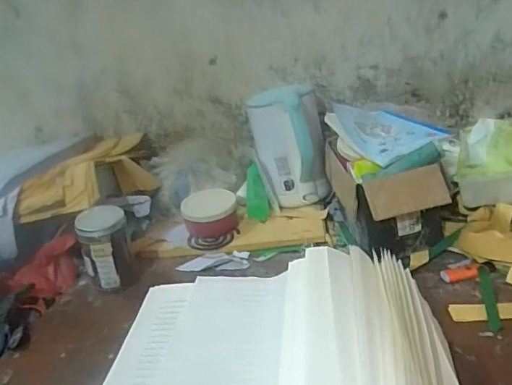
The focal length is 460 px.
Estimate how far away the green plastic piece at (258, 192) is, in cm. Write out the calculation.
Edge pixels: (255, 163), (255, 220)
Actual size ~ 12.3 cm
Size in the image = 220 - 163 = 57 px
Distance = focal length * actual size / size in the image = 460 * 12.3 / 57 = 99.3 cm
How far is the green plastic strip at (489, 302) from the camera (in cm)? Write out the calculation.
Edge pixels: (480, 265), (497, 332)
Actual size ~ 10.2 cm
Size in the image = sqrt((497 - 480)**2 + (332 - 265)**2) = 69 px
Distance = focal length * actual size / size in the image = 460 * 10.2 / 69 = 68.0 cm
